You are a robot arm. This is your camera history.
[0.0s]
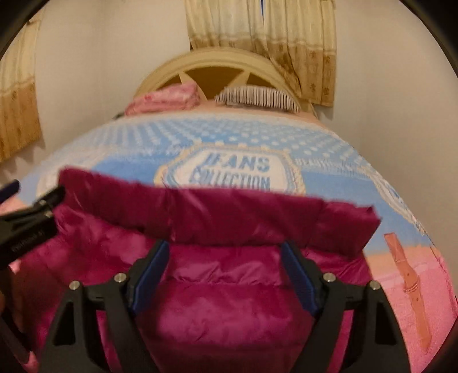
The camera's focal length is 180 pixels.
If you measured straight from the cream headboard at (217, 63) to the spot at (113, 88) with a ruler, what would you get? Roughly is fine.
That's roughly 130 cm.

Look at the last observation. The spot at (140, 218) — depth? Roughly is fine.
About 12 cm.

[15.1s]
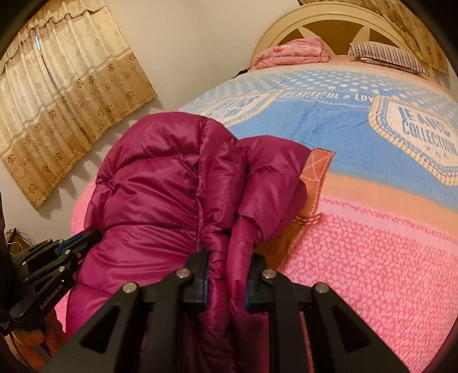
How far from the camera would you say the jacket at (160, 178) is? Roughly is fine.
It's roughly 13 cm from the lens.

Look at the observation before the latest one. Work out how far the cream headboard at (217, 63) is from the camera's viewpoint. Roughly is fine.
It's about 128 cm away.

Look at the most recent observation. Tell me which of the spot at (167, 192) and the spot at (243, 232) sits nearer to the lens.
Should be the spot at (243, 232).

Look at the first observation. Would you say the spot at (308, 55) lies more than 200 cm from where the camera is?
no

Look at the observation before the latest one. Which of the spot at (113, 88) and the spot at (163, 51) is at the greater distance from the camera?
The spot at (113, 88) is further.

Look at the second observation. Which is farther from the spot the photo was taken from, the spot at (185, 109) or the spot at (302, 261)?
The spot at (185, 109), by depth.

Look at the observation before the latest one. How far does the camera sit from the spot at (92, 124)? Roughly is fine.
158 cm, roughly.

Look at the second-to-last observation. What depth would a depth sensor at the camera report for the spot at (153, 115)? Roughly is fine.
Looks like 104 cm.

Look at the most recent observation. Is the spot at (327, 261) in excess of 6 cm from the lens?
yes

